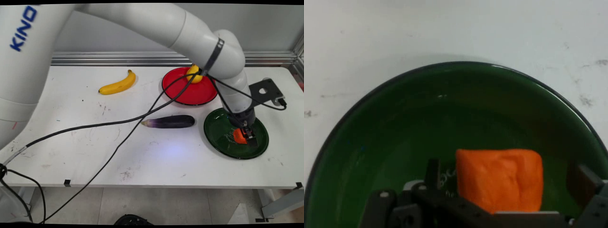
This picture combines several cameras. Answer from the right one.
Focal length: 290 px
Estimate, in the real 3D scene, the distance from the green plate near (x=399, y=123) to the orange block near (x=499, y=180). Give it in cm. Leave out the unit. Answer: 10.1
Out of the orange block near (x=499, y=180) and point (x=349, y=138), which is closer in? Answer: orange block near (x=499, y=180)
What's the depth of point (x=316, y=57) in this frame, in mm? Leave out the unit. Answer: 262
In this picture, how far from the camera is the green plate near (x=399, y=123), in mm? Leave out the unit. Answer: 241
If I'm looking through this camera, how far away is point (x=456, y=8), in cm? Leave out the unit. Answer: 27.6
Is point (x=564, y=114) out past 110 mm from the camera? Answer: yes
